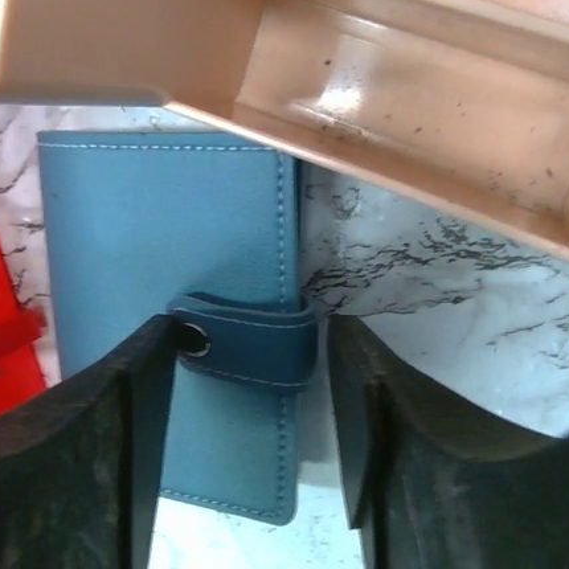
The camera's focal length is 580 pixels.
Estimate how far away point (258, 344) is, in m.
0.141
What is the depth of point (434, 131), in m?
0.126
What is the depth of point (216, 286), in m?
0.148
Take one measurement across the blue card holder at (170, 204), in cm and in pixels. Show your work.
Physical span ≈ 10.4 cm
Opposite edges: (167, 133), (203, 506)
Span in pixels = sqrt((203 - 167)^2 + (506 - 133)^2) = 375 px
